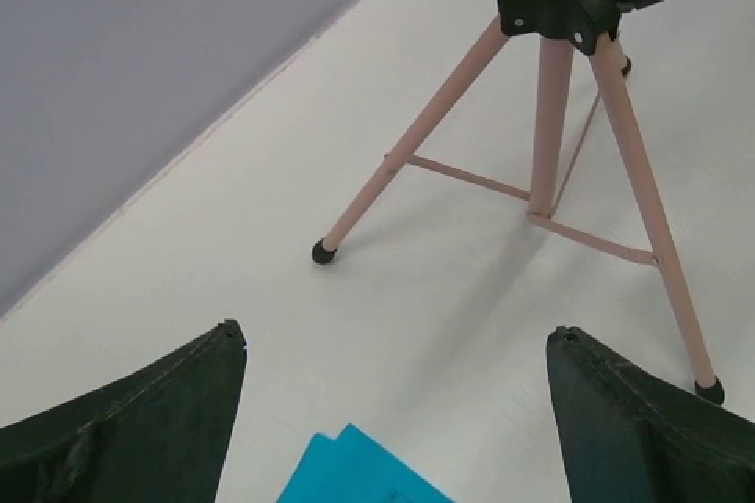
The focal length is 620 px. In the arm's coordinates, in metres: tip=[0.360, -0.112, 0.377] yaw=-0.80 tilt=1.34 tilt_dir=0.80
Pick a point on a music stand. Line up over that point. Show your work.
Music stand: pixel (561, 0)
Where the gripper would land: (481, 498)
Error right in the picture: about 0.066 m
Error up in the picture: about 0.207 m
Picture right, in the arm's axes = (cos(yaw), sin(yaw)) = (cos(-0.80), sin(-0.80)) = (0.697, -0.717)
Picture up, in the arm's axes = (-sin(yaw), cos(yaw)) = (0.717, 0.697)
Move = error right * picture right + error up * picture up = 0.066 * (0.697, -0.717) + 0.207 * (0.717, 0.697) = (0.194, 0.097) m
New position = tip + move = (0.360, -0.112) + (0.194, 0.097) = (0.554, -0.015) m
Distance to move = sqrt(0.194^2 + 0.097^2) = 0.217 m
Lined up already (within 0.02 m)? 0.217 >= 0.02, so no
